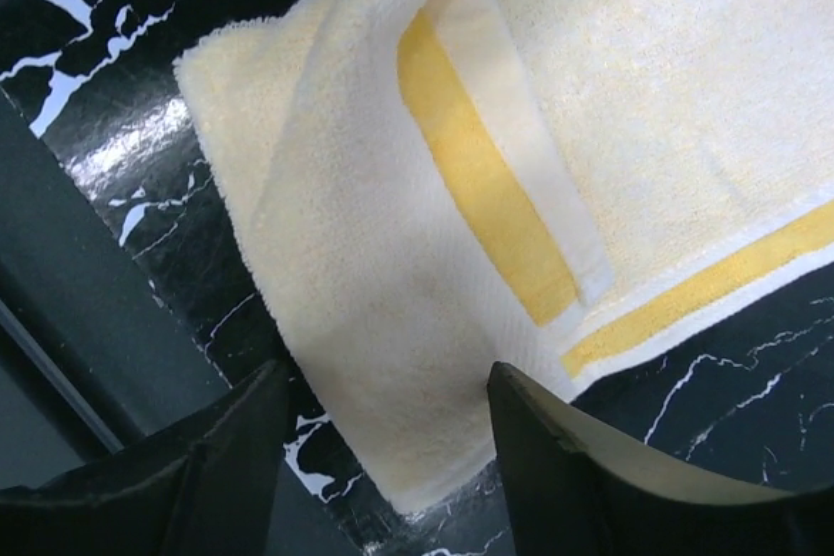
[INFO] the towel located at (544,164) horizontal offset from tool tip (millimeters; use signs: + is right): 45
[INFO] the towel distance along gripper axis (millimeters): 51
